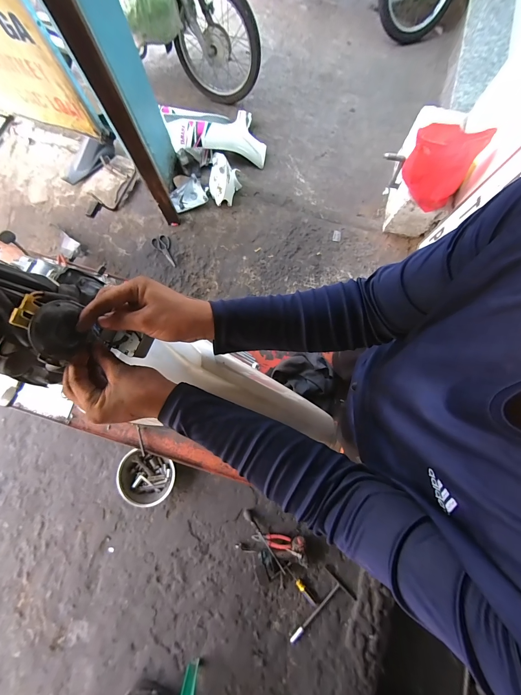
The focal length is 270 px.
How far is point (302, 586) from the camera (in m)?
1.233
